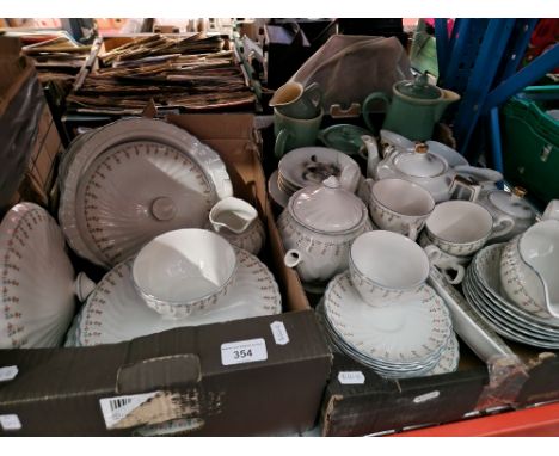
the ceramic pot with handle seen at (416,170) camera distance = 893 mm
